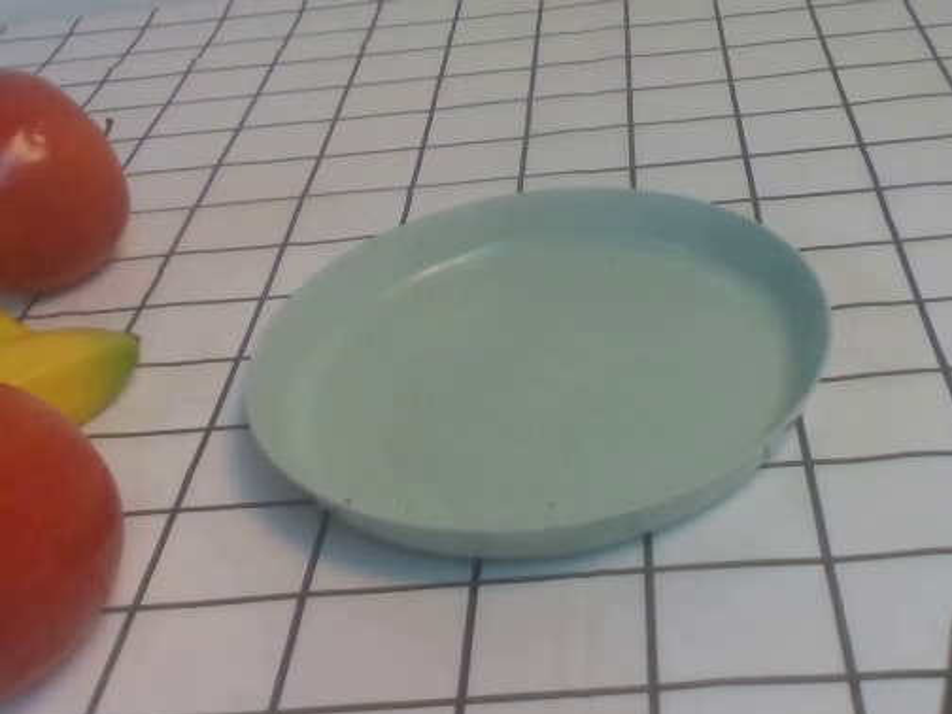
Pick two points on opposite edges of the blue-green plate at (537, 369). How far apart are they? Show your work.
Real size ≈ 18.1 cm
Opposite edges: (245, 398), (825, 351)
Apparent size = √((825 − 245)² + (398 − 351)²) = 582 px
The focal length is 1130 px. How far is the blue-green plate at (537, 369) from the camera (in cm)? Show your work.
Distance from the camera = focal length × real size / apparent size = 1130 × 18.1 / 582 = 35.1 cm
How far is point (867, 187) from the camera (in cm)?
46.4
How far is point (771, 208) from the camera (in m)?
0.46
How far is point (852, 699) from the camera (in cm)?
27.3
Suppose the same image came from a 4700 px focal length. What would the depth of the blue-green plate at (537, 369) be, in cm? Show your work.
Distance from the camera = focal length × real size / apparent size = 4700 × 18.1 / 582 = 146.2 cm
